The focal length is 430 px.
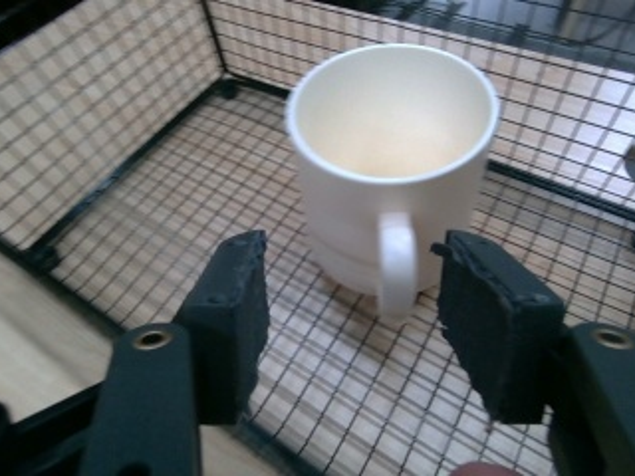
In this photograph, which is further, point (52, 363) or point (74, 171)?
point (74, 171)

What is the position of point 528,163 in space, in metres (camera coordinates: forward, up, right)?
(0.259, 0.045, 0.128)

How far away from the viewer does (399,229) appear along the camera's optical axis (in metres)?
0.15

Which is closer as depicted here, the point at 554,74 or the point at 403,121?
the point at 403,121

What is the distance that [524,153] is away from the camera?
0.878 ft

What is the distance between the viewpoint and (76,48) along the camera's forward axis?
41.3cm

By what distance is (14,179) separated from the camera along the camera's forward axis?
31.4cm

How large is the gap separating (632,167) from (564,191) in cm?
4.6

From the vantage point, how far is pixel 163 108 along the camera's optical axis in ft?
1.12

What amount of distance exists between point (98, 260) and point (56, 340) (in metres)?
0.05

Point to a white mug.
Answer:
[393,165]

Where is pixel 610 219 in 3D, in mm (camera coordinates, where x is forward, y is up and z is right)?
(236, 10, 162)

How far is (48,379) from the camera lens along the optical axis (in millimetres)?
225

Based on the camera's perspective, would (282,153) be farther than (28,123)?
No

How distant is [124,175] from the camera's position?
0.992 feet

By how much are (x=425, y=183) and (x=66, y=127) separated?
1.047 ft

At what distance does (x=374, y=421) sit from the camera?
0.19m

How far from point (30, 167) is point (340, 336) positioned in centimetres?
26.7
